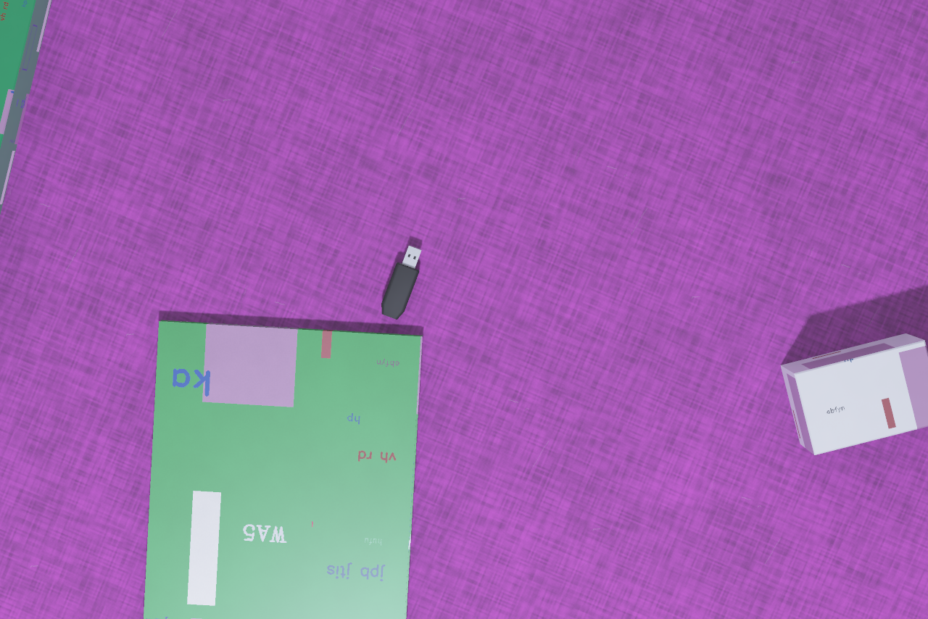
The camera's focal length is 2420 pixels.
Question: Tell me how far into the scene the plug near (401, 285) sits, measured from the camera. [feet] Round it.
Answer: about 5ft

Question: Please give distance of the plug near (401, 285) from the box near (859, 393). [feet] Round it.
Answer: about 1ft

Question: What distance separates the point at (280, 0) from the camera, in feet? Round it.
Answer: about 5ft

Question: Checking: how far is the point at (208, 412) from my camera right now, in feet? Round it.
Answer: about 5ft

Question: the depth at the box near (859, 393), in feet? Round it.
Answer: about 5ft

